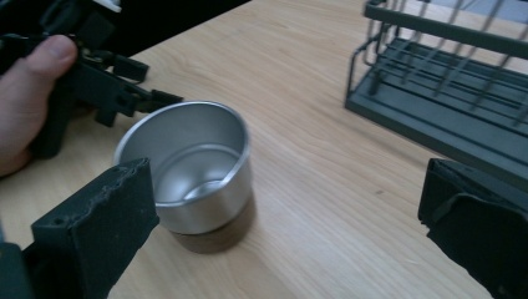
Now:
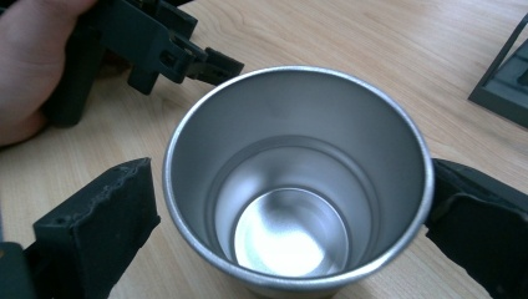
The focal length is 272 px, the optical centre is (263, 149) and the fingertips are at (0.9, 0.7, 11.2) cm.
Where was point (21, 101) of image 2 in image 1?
[17, 140]
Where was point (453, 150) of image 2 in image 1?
[329, 143]
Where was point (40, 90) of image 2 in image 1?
[30, 131]
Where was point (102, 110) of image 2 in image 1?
[77, 142]
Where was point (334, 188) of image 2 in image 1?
[237, 176]
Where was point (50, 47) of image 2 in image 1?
[37, 101]
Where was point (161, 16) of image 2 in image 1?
[119, 67]
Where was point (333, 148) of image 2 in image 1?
[231, 149]
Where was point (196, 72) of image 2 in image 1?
[144, 108]
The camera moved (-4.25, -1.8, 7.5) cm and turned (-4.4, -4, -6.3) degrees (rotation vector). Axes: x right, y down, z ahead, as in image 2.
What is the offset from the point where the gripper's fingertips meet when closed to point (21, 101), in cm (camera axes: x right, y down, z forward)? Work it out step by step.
In image 1: (17, 140)
Lens distortion: small, but there's too little parallax to triangulate reliably
Depth: about 17.2 cm
Right of the camera: about -15.5 cm
Down from the camera: about -3.1 cm
Offset = (right, down, depth) - fingertips = (-15.5, -3.1, 17.2) - (0.9, 0.7, 11.2) = (-16.4, -3.8, 6.0) cm
Between the fingers? no
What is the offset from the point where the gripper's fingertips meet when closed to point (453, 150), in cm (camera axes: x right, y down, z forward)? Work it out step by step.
In image 1: (329, 143)
Lens distortion: small
Corrected for the turn = (329, 143) rotated by (4.4, 4, 6.3) degrees = (351, 130)
Disparity in x = 351 - 453 = -102 px
Pixels from centre = 351 - 263 = 88 px
Depth = (focal length * move right - pixels from centre * move ahead) / disparity = (272 * (-4.25) - 88 * 7.5) / (-102) = (-1156 - 660) / (-102) = -1816 / (-102) = 17.8 cm
Right of the camera: about 12.6 cm
Down from the camera: about 0.1 cm
Offset = (right, down, depth) - fingertips = (12.6, 0.1, 17.8) - (0.9, 0.7, 11.2) = (11.7, -0.6, 6.6) cm
Between the fingers? no
